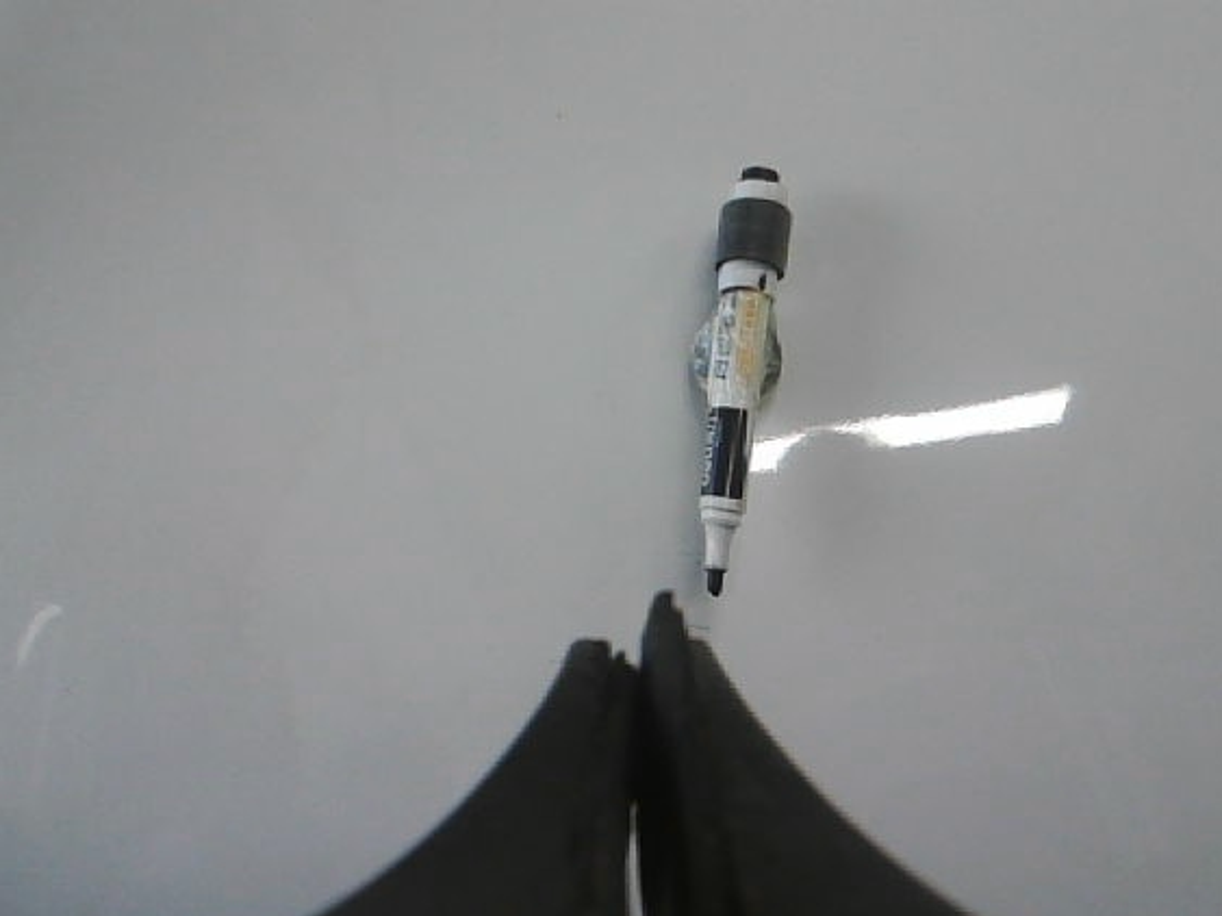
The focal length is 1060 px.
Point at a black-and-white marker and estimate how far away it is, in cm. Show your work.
Pixel: (734, 370)
Endpoints: (718, 594), (752, 165)
Size in the image = sqrt((752 - 718)^2 + (594 - 165)^2) = 430 px
Real size: about 13.9 cm
Distance = focal length * real size / size in the image = 1060 * 13.9 / 430 = 34.3 cm
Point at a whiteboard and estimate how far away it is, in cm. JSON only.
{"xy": [276, 326], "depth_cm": 36.8}
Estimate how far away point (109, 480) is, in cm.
36.4
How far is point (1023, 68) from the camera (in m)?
0.374
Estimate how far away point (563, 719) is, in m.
0.105
